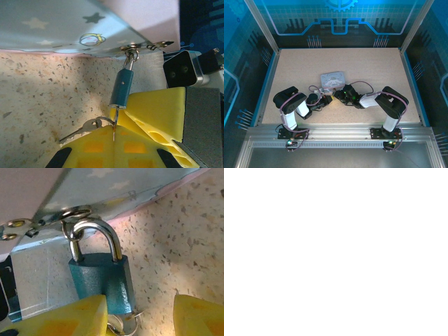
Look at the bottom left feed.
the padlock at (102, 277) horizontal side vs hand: Left.
